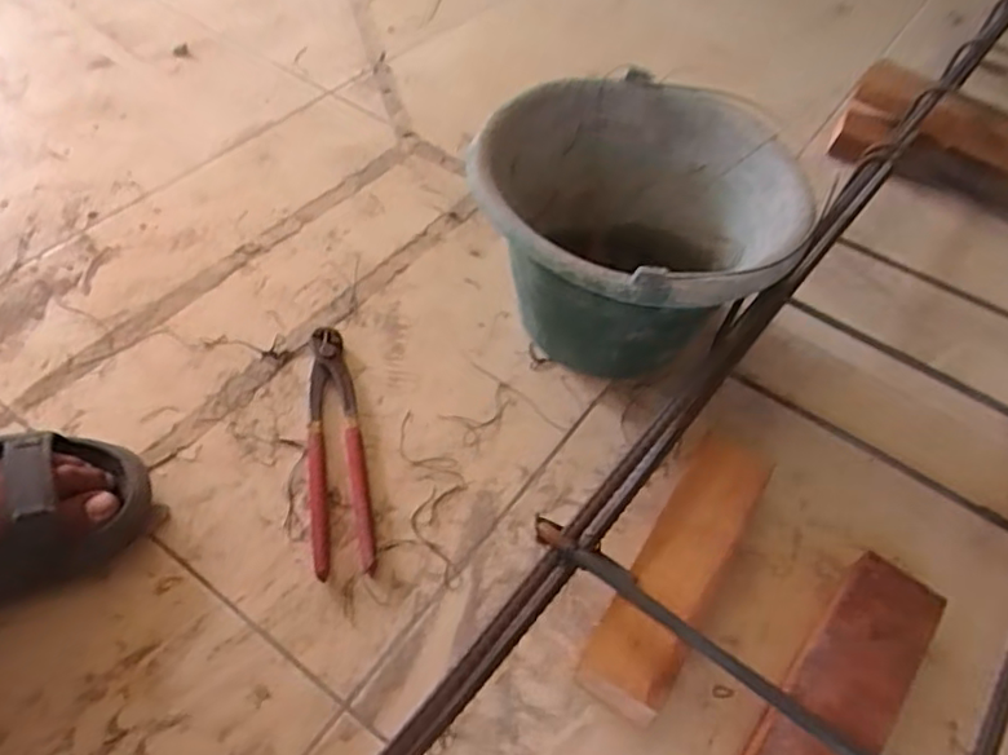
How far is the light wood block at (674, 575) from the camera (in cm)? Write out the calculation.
Edge pixels: (739, 441), (607, 705)
Real size ≈ 21.6 cm
Size in the image = √((739 - 607)² + (705 - 441)²) = 295 px
Focal length ≈ 730 px
Depth = focal length × real size / size in the image = 730 × 21.6 / 295 = 53.5 cm
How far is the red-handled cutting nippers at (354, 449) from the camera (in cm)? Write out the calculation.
Edge pixels: (311, 334), (327, 578)
Real size ≈ 19.3 cm
Size in the image = √((327 - 311)² + (578 - 334)²) = 245 px
Depth = focal length × real size / size in the image = 730 × 19.3 / 245 = 57.5 cm
